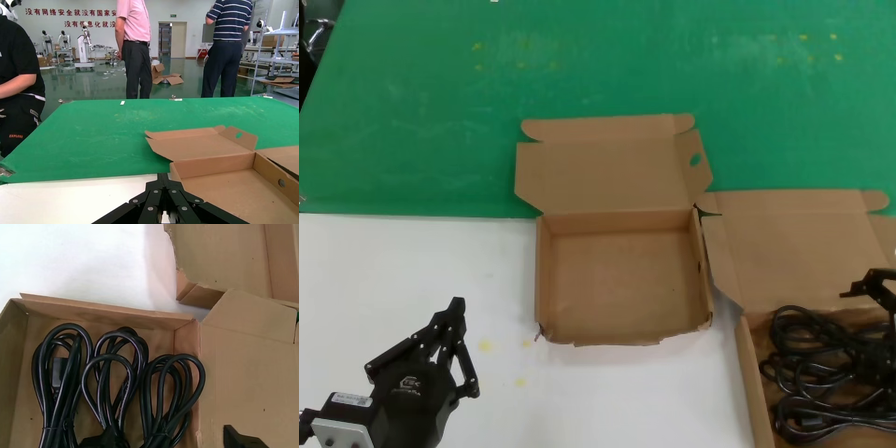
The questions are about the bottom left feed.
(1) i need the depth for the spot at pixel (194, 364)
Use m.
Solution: The camera is 0.251 metres from the spot at pixel (194, 364).
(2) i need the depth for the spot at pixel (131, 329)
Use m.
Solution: The camera is 0.263 metres from the spot at pixel (131, 329).
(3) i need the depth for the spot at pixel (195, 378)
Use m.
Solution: The camera is 0.255 metres from the spot at pixel (195, 378).
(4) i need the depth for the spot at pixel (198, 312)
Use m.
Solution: The camera is 0.332 metres from the spot at pixel (198, 312).
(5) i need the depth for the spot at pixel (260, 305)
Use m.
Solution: The camera is 0.291 metres from the spot at pixel (260, 305).
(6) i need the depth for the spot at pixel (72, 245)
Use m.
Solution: The camera is 0.303 metres from the spot at pixel (72, 245).
